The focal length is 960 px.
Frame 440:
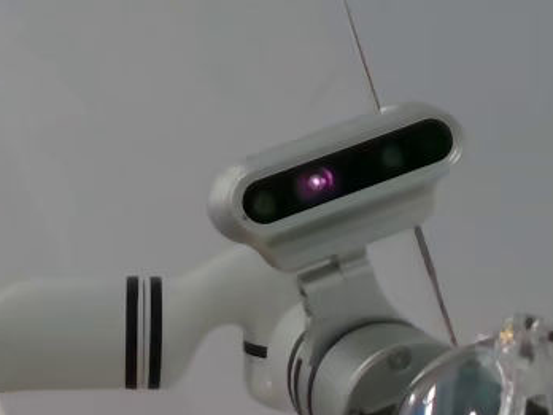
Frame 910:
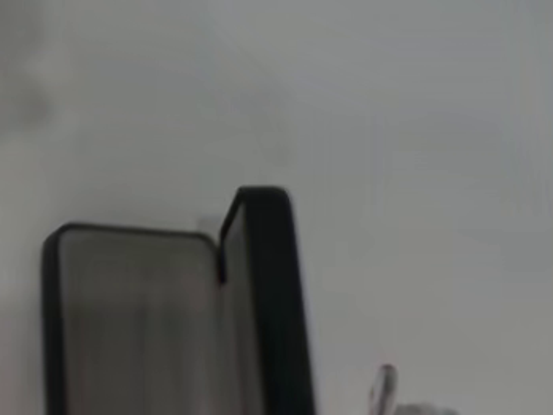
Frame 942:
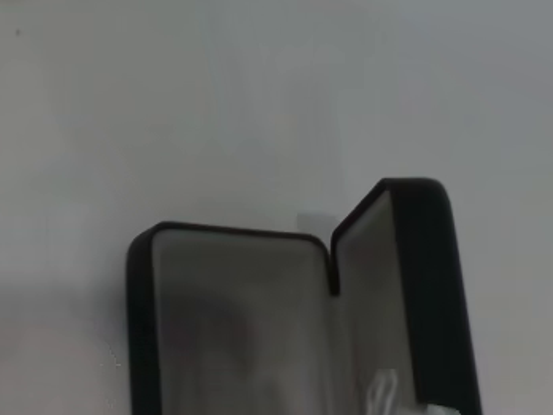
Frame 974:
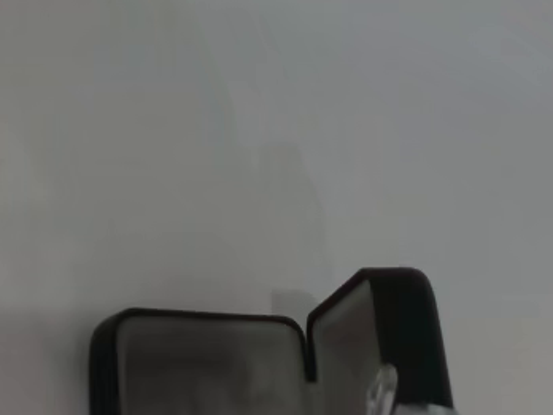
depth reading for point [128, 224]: 284 mm
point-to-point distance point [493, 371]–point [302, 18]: 144 mm
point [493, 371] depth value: 350 mm
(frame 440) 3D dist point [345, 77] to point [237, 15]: 98 mm
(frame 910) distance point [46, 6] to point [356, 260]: 163 mm
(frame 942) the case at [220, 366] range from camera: 278 mm
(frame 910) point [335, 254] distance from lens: 404 mm
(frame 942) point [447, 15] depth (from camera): 393 mm
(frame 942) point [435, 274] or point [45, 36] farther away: Point [45, 36]
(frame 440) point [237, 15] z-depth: 754 mm
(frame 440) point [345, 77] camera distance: 757 mm
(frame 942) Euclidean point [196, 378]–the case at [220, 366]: 9 mm
